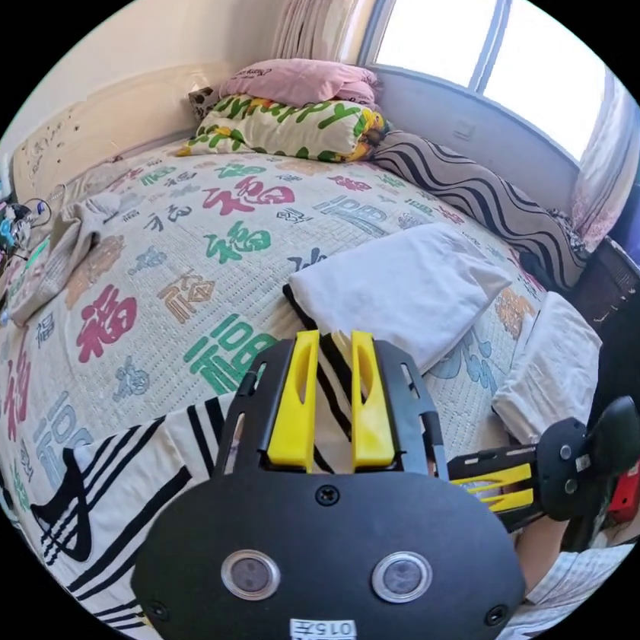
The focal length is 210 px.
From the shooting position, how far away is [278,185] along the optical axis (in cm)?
50.6

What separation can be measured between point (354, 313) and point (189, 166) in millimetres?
885

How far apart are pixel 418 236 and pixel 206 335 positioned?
12.46 inches

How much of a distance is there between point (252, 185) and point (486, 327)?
63.1cm

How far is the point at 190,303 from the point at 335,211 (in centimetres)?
35.0

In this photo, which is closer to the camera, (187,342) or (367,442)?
(367,442)

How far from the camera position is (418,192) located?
70.1 centimetres

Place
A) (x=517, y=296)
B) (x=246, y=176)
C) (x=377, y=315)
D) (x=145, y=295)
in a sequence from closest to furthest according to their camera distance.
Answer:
1. (x=377, y=315)
2. (x=145, y=295)
3. (x=517, y=296)
4. (x=246, y=176)

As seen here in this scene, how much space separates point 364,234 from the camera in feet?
1.312

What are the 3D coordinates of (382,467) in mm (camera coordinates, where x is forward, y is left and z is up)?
(57, -19, -48)

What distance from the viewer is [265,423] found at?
70 mm

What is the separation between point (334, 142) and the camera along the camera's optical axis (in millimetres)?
665

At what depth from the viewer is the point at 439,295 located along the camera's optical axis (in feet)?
0.723

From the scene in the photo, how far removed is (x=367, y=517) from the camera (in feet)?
0.124

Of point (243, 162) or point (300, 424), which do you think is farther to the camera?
point (243, 162)

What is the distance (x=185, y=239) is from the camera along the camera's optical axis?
1.100 ft

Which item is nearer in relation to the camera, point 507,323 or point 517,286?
point 507,323

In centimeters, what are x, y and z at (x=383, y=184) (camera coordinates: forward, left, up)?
(65.8, -22.0, 48.8)

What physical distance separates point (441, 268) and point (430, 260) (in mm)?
18

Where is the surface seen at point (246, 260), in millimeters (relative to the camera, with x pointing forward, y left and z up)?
(311, 113, 90)

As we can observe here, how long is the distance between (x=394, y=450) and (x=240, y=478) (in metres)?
0.048

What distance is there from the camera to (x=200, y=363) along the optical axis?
214 millimetres

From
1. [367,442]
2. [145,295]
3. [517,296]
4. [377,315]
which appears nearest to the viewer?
[367,442]
